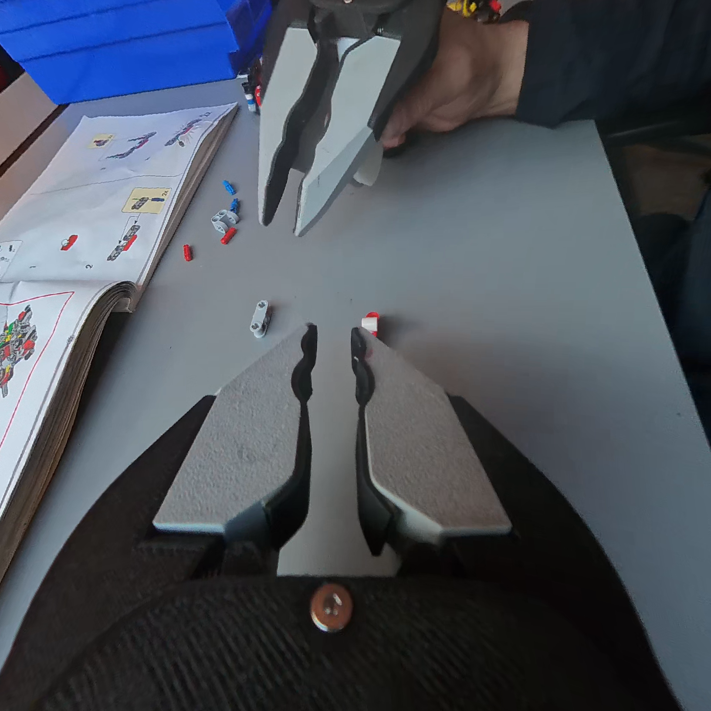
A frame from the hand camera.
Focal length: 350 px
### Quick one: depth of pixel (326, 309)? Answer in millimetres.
216 millimetres

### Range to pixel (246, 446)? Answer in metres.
0.078 metres

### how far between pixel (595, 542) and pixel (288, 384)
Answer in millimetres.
74 millimetres

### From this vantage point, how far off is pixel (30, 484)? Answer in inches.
6.7 inches

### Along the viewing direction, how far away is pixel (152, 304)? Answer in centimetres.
23.9 centimetres

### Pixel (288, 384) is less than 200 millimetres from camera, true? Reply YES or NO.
YES

